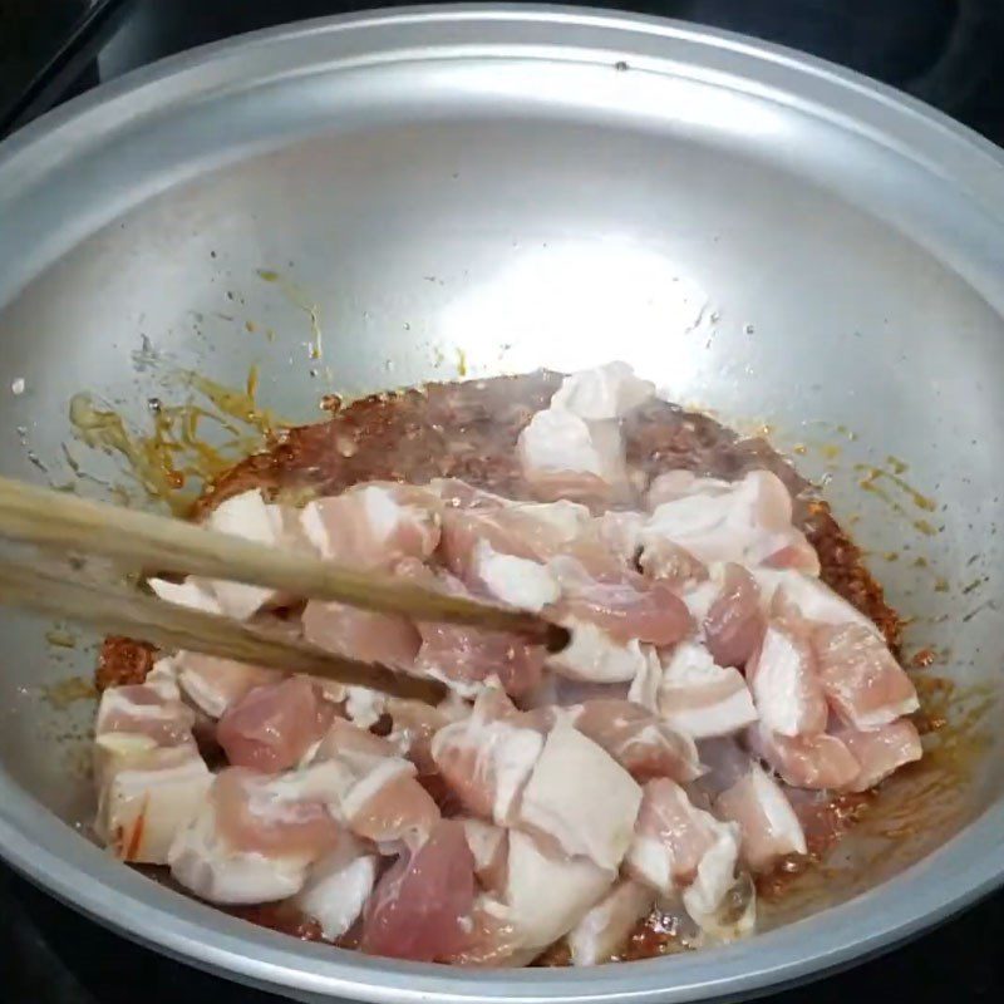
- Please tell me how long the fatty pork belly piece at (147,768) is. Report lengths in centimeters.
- 4.7 cm
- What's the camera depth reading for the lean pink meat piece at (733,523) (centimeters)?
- 53.9 cm
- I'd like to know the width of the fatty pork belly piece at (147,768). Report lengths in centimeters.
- 2.6 cm
